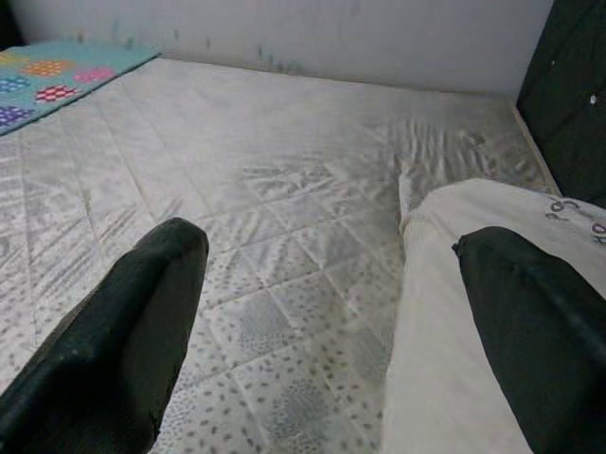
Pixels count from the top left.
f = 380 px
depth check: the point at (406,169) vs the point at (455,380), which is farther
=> The point at (406,169)
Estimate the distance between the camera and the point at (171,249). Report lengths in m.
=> ~0.079 metres
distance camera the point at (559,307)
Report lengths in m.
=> ~0.067 metres
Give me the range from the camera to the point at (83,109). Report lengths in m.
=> ~1.048 metres
